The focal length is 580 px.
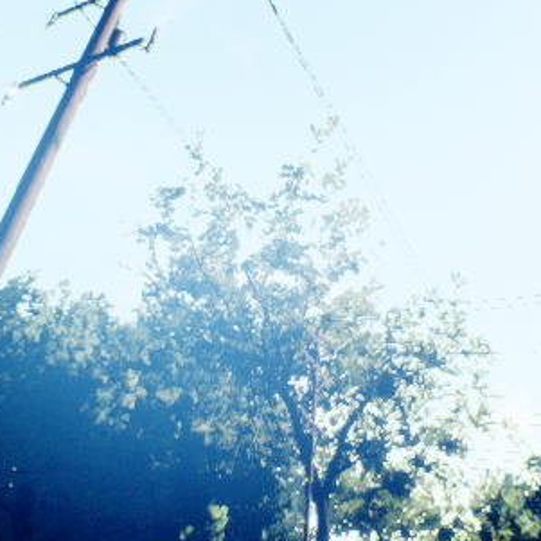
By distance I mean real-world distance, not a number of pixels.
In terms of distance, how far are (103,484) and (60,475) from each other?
7.17 meters

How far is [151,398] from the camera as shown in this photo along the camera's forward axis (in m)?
54.3

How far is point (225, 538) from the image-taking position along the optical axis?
6547 cm

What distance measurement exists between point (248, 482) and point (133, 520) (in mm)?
12907

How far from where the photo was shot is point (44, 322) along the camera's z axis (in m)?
62.3

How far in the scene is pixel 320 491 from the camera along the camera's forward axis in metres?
30.8

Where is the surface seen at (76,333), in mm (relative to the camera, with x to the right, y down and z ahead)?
(-20406, 6426, 60001)

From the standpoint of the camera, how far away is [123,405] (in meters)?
49.2

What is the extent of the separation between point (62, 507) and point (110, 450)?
46.3 feet

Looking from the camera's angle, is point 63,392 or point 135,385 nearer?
point 135,385

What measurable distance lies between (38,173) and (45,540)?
59.0 meters

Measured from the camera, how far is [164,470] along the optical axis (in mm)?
49259

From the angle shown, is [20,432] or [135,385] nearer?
[135,385]

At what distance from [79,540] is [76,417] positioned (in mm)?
13257

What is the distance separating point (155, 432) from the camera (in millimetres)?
54195

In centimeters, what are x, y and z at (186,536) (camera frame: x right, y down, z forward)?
(-772, 2364, 5272)

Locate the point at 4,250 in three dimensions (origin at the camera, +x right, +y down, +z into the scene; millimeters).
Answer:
(-2610, -203, 5555)

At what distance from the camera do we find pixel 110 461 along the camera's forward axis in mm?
50108

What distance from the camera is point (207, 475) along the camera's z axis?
5834 centimetres

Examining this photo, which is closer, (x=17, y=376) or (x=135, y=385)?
(x=135, y=385)

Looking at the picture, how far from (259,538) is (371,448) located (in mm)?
38776
